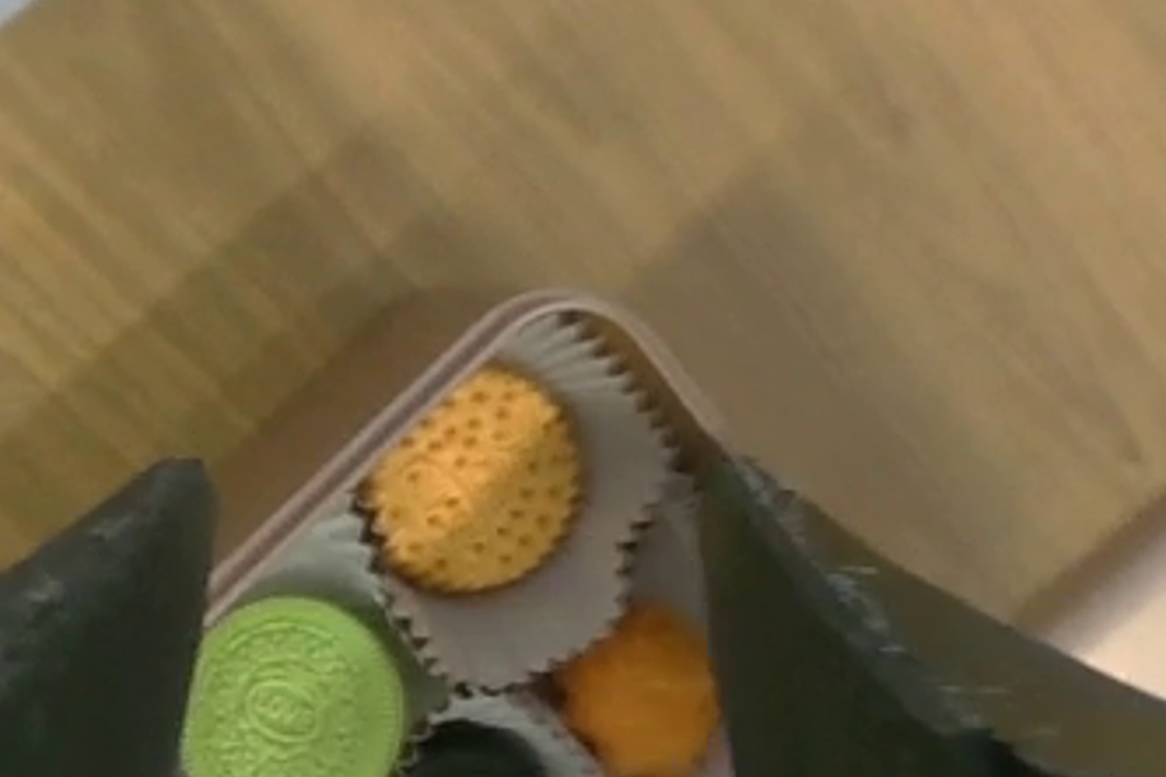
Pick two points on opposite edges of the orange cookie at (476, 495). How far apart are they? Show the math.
Actual span: about 4.9 cm
Endpoints: (399, 574), (562, 410)
Span in pixels = sqrt((562 - 399)^2 + (574 - 410)^2) = 231 px
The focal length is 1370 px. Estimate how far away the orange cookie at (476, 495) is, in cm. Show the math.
Distance from the camera = focal length * actual span / span in pixels = 1370 * 4.9 / 231 = 29.1 cm
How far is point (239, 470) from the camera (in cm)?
26.6
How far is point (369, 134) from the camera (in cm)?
29.1
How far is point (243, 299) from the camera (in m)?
0.280
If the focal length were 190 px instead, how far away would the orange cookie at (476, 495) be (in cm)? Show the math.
Distance from the camera = focal length * actual span / span in pixels = 190 * 4.9 / 231 = 4.0 cm
